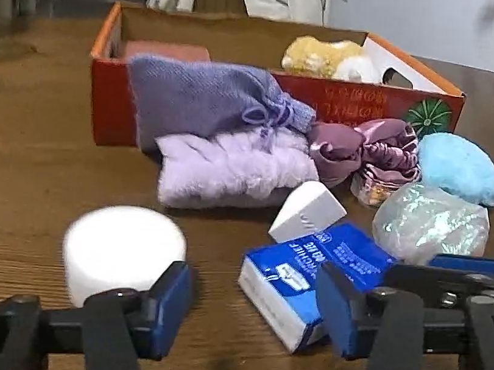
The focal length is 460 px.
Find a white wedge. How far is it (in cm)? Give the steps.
Position in the image: (309, 210)
Edge pixels: (270, 236), (333, 194)
Size in the image = √((333 − 270)² + (236 − 194)²) = 76 px
Physical size ≈ 4.4 cm
Depth = focal length × physical size / size in the image = 460 × 4.4 / 76 = 26.6 cm
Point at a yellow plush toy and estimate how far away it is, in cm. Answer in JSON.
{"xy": [321, 54], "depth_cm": 52.1}
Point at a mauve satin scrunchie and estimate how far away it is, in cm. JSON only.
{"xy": [370, 150], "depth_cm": 34.3}
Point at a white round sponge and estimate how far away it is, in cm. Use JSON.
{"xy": [123, 250], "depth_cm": 20.0}
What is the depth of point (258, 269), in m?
0.215
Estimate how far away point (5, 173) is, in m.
0.285
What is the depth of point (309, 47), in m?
0.525
